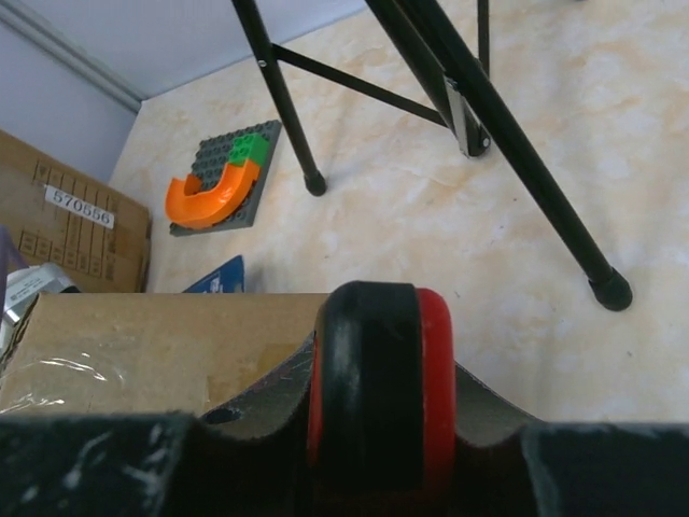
<question>Which is farther away in this picture, pixel (592, 221) or pixel (118, 96)? Reply in plain English.</question>
<answer>Pixel (118, 96), by depth.</answer>
<question>Pixel (592, 221) to pixel (146, 65), how far? Reply in plain English.</question>
<answer>approx 70.4 centimetres</answer>
<question>Straight-line distance, pixel (118, 96) to pixel (638, 298)? Reply in plain English.</question>
<answer>My estimate is 81.9 centimetres.</answer>
<question>Between pixel (610, 130) and pixel (663, 366), which is at greater depth? Reply in plain English.</question>
<answer>Pixel (610, 130), by depth.</answer>
